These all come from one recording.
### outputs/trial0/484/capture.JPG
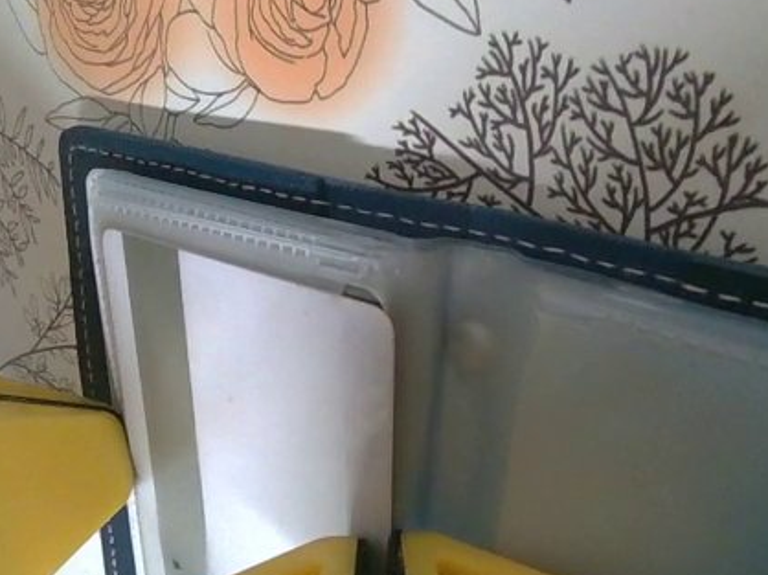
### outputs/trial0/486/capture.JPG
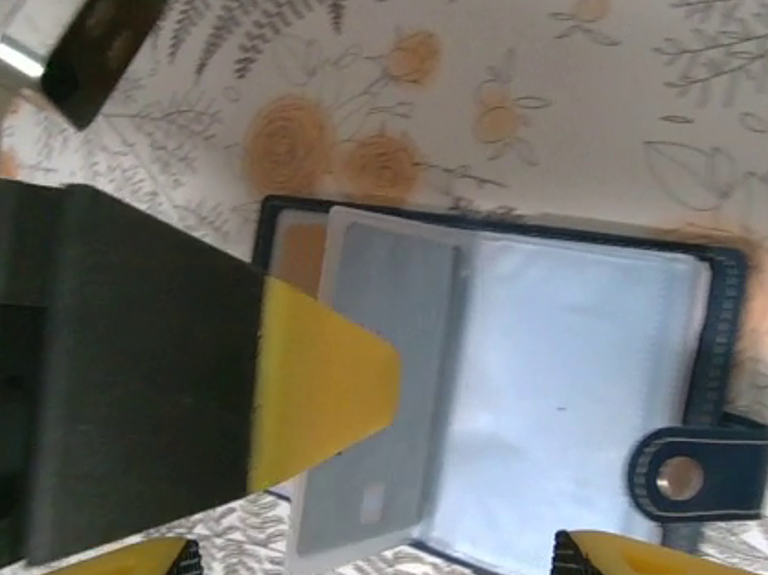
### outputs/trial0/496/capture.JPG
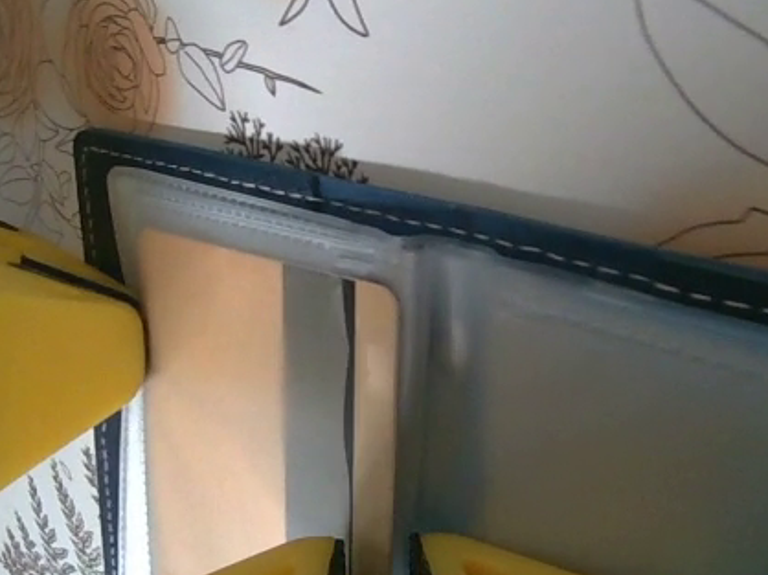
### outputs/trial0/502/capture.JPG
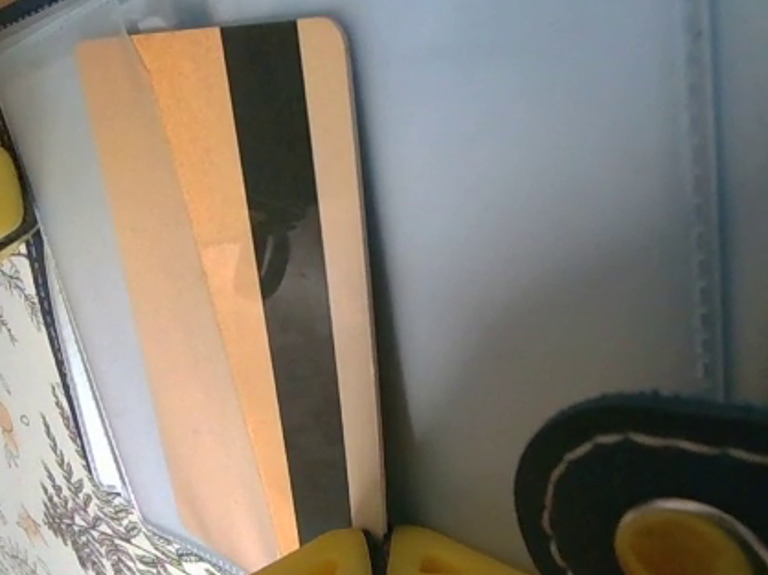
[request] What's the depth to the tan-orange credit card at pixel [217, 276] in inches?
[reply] 3.9 inches.
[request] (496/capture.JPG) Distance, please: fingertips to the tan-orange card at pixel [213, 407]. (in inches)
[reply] 1.5 inches.
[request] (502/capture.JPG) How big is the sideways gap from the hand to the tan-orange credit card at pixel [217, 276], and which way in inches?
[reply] Left 0.9 inches.
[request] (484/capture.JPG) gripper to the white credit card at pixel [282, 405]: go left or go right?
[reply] Left.
